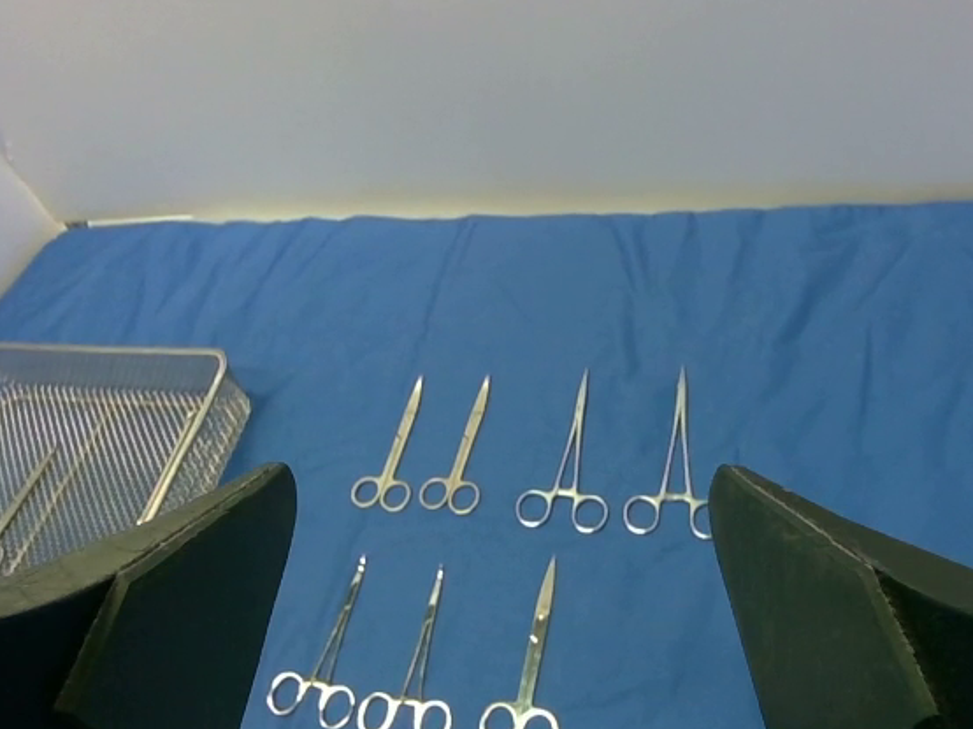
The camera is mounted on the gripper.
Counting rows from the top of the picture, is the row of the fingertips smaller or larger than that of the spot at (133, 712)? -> Smaller
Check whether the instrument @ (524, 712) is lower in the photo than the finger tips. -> Yes
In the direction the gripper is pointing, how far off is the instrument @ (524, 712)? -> 0.046 metres
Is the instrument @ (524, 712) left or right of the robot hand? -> Right
